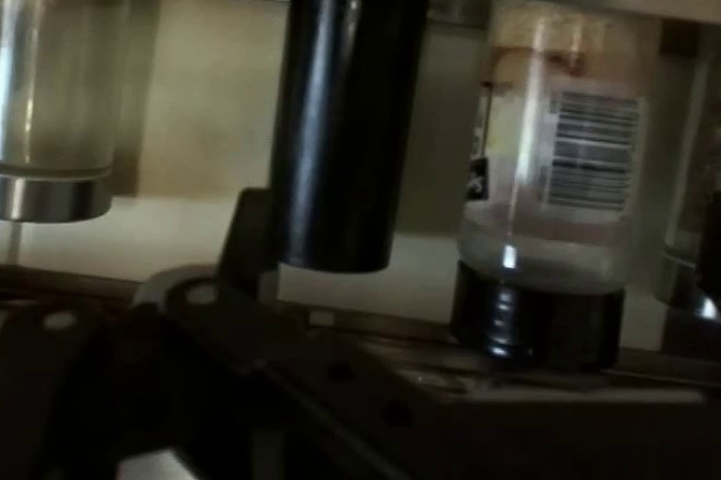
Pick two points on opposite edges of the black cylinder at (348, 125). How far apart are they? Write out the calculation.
Actual span ≈ 3.8 cm
Edge pixels: (275, 117), (407, 133)
Apparent span = sqrt((407 - 275)^2 + (133 - 117)^2) = 133 px
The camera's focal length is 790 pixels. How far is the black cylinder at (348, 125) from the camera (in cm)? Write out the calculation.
Depth = focal length * actual span / apparent span = 790 * 3.8 / 133 = 22.6 cm
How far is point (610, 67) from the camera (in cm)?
19.2
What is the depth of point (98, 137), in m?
0.240
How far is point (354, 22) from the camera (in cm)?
21.4
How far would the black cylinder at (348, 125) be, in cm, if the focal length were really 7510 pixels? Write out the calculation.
Depth = focal length * actual span / apparent span = 7510 * 3.8 / 133 = 214.6 cm
